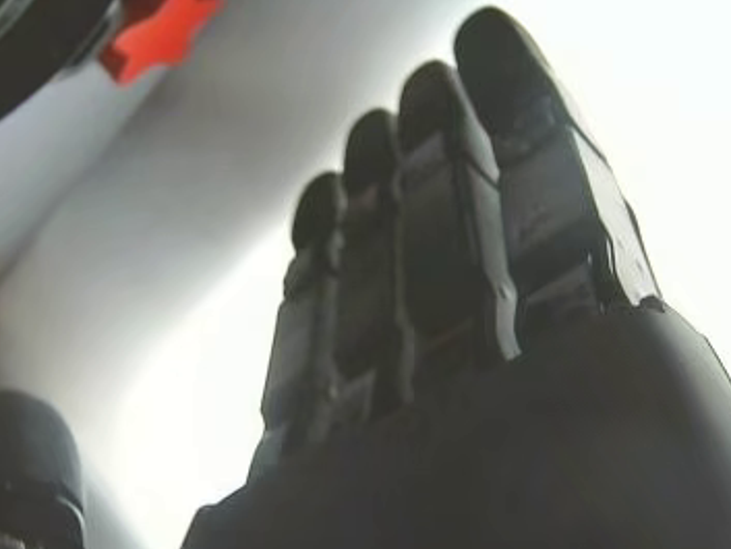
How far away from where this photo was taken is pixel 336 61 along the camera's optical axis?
37.2 cm

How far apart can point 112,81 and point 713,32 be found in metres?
0.292

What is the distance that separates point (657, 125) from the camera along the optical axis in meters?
0.350

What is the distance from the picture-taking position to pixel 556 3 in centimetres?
34.3

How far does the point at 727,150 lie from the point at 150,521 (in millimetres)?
446

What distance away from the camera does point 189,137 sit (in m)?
0.403

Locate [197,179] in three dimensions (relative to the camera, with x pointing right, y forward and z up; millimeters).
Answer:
(-101, 410, 57)

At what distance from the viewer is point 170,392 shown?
46.1 cm

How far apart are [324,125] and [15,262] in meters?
0.235

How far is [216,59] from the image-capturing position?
38.5cm

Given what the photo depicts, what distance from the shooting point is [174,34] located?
12.66 inches

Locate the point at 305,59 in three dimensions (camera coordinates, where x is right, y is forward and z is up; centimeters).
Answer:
(-3.3, 37.4, 11.6)

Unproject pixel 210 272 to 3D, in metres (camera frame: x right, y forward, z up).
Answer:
(-0.099, 0.427, 0.001)

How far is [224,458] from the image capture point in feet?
1.535

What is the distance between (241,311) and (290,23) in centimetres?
17.3

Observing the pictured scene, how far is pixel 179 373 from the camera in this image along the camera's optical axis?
45.5 cm

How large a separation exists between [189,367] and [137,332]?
0.042 m

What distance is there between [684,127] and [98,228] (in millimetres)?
341
